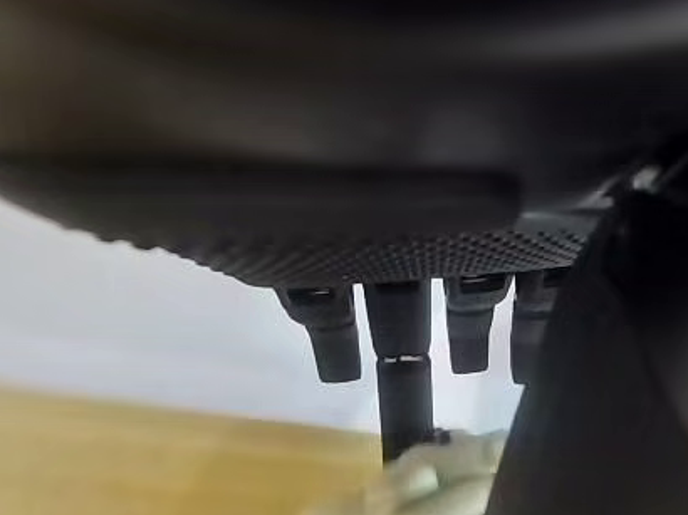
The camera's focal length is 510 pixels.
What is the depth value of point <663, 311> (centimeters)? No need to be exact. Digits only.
5
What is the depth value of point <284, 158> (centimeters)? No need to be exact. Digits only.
6
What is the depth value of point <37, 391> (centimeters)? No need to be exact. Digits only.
20
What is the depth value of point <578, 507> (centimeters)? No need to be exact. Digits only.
6
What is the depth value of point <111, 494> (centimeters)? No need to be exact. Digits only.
18
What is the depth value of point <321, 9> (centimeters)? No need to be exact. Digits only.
5
